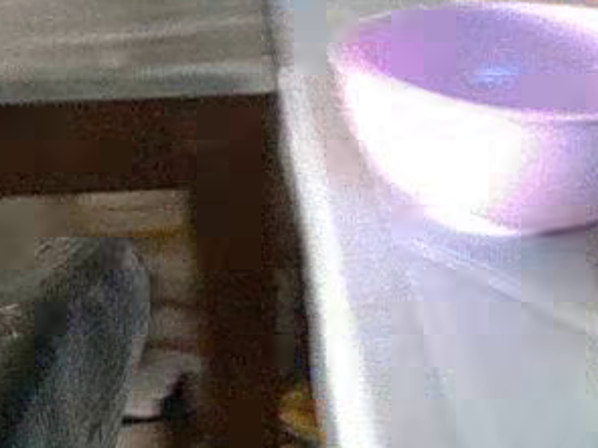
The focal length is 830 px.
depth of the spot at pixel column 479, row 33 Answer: The spot at pixel column 479, row 33 sits about 36.2 centimeters away.
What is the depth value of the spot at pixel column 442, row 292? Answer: I'd estimate 27.5 centimeters.
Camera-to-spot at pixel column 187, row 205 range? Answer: Close to 55.2 centimeters.
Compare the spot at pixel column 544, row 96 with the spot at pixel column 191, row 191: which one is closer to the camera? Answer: Closer: the spot at pixel column 544, row 96
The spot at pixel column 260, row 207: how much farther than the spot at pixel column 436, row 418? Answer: My estimate is 33.3 centimeters.
